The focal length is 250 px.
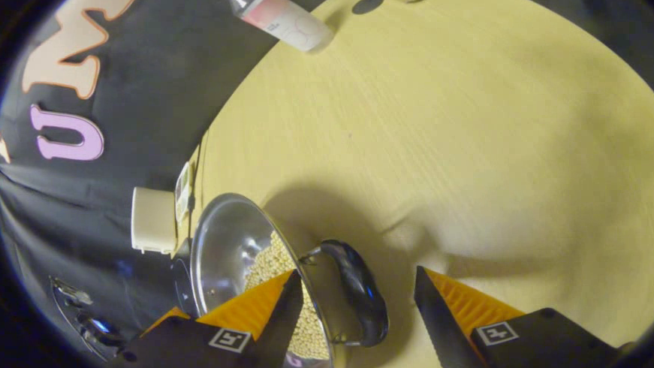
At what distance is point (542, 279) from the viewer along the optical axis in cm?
10.3

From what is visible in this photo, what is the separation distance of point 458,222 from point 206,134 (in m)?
0.636

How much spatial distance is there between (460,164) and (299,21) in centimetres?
28.3

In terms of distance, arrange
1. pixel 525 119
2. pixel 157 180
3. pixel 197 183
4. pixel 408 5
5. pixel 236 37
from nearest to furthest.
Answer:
pixel 525 119, pixel 408 5, pixel 236 37, pixel 197 183, pixel 157 180

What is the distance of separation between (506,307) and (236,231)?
0.950 ft

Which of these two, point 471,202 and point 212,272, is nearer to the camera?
point 471,202

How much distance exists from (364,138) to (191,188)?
53.9 centimetres

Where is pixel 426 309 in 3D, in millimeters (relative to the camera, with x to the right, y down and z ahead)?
(55, 85, 115)

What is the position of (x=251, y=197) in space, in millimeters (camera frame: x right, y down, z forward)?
(-116, 24, 355)

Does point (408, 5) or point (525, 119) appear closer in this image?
point (525, 119)

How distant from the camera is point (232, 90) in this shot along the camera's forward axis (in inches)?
19.64

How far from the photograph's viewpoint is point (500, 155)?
0.458ft

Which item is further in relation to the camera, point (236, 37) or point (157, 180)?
point (157, 180)

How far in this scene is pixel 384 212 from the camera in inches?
7.86

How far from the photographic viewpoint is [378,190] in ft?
0.681

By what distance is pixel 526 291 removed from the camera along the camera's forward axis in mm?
109

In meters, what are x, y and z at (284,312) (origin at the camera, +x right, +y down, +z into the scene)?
(-0.024, 0.078, 0.111)

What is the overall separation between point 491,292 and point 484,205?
0.245 ft

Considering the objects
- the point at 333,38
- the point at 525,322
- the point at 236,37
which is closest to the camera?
the point at 525,322

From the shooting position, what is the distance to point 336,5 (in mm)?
309

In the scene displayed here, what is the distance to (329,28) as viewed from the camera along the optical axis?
287mm

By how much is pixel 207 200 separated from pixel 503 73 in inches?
22.21

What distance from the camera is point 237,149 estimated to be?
41.9 cm
